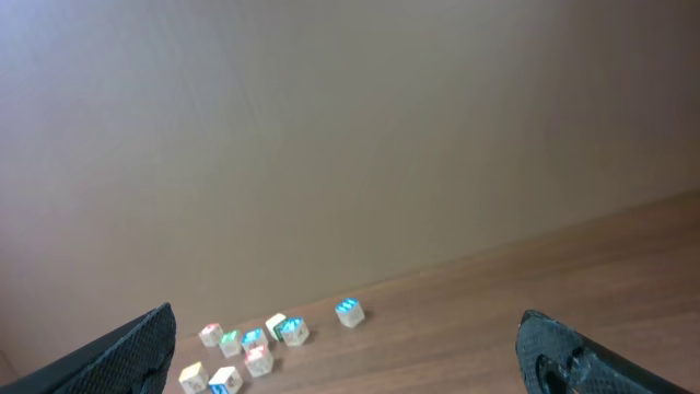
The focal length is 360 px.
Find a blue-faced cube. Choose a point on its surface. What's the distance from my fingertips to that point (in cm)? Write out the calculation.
Where the fingertips would meet: pixel (345, 326), depth ≈ 9.5 cm
Blue-faced cube: pixel (348, 310), depth ≈ 54.2 cm
Forward = object depth − fingertip depth = 54.2 − 9.5 = 44.7 cm
Right of the fingertips ≈ 0.3 cm
Down from the fingertips ≈ 14.0 cm
Straight-line distance = √(forward² + right² + down²) = √(44.7² + 0.3² + 14.0²) = 46.8 cm
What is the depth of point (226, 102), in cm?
60.4
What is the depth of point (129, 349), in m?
0.075
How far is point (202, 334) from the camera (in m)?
0.664
